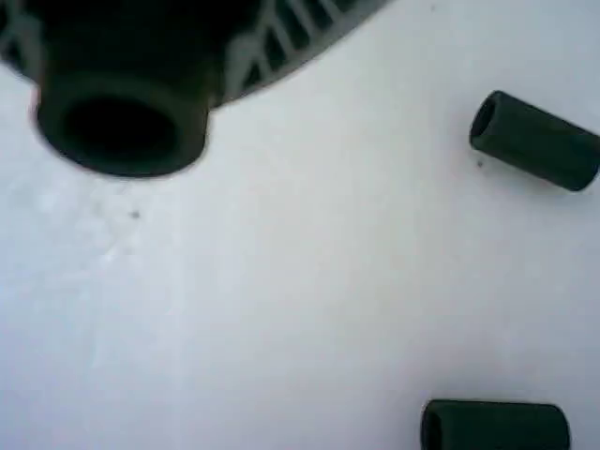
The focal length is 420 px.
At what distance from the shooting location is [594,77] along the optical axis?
23.7 cm

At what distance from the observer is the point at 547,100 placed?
24.2 centimetres

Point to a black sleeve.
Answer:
[123, 127]

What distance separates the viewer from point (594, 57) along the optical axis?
0.235 m
